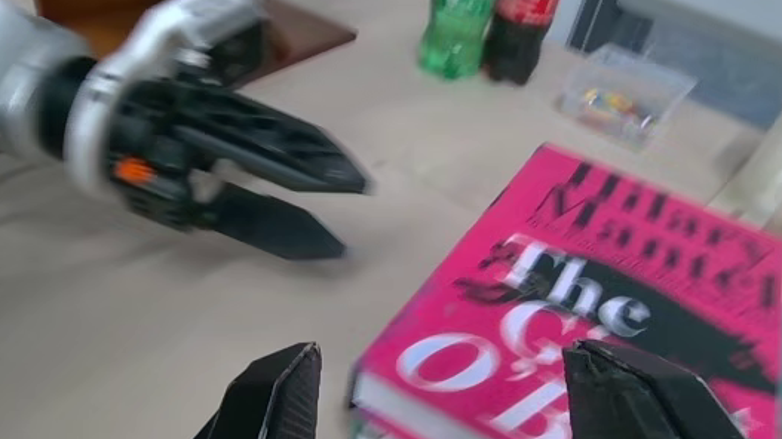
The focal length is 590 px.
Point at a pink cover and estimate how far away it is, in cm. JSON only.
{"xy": [583, 252], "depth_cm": 29.9}
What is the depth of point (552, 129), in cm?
52.8
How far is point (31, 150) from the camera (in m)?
0.265
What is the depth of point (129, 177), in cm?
25.1
